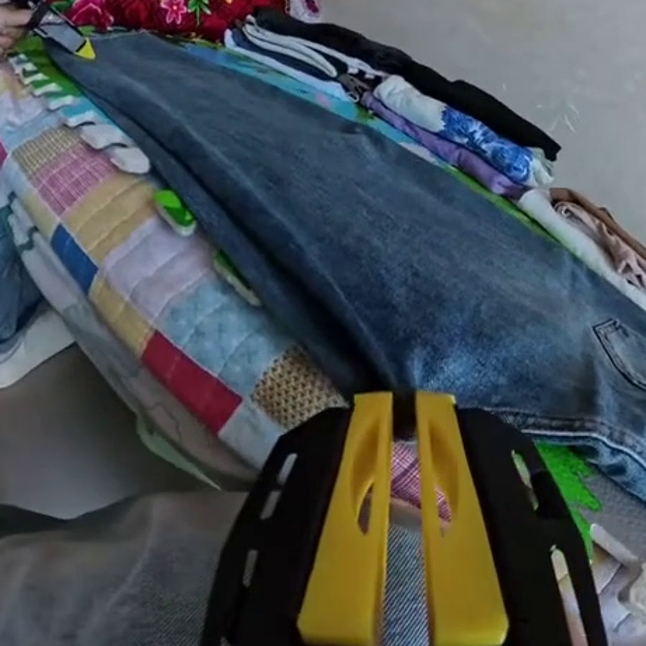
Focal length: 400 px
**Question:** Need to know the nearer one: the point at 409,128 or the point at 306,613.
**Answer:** That would be the point at 306,613.

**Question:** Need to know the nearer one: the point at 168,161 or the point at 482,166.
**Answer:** That would be the point at 168,161.

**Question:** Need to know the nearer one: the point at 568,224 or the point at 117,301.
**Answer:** That would be the point at 117,301.

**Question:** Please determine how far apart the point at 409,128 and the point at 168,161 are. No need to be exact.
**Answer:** 718 millimeters or so.

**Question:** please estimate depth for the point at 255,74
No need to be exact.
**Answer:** The camera is 829 millimeters from the point at 255,74.

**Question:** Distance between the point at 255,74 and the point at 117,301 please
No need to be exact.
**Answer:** The distance is about 758 millimeters.

